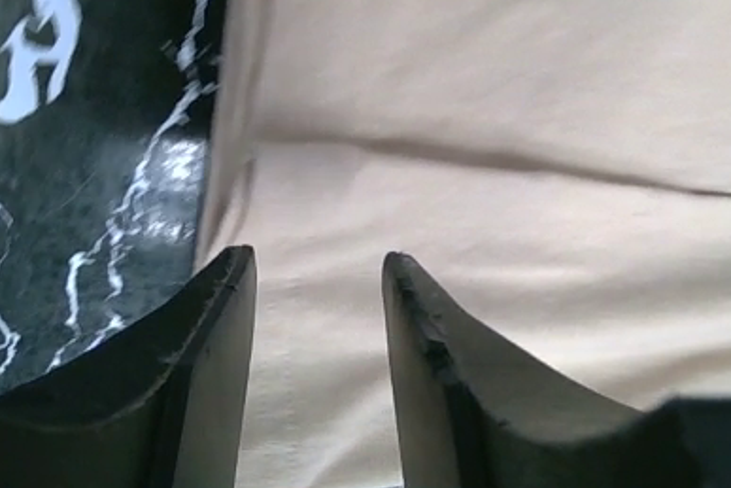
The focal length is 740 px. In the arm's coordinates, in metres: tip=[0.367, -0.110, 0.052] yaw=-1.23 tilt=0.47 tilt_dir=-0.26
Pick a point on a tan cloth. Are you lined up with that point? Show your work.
Tan cloth: pixel (578, 40)
Where the gripper would land: (276, 181)
Error right in the picture ≈ 0.078 m
Error up in the picture ≈ 0.032 m
Picture right, in the arm's axes = (cos(yaw), sin(yaw)) = (cos(-1.23), sin(-1.23)) = (0.334, -0.942)
Picture up, in the arm's axes = (-sin(yaw), cos(yaw)) = (0.942, 0.334)
Move = error right · picture right + error up · picture up = 0.078 · (0.334, -0.942) + 0.032 · (0.942, 0.334) = (0.056, -0.063) m
New position = tip + move = (0.367, -0.110) + (0.056, -0.063) = (0.423, -0.173) m
Length of the move = √(0.056² + (-0.063)²) = 0.084 m
Lined up (within 0.02 m)? 0.084 ≥ 0.02, so no
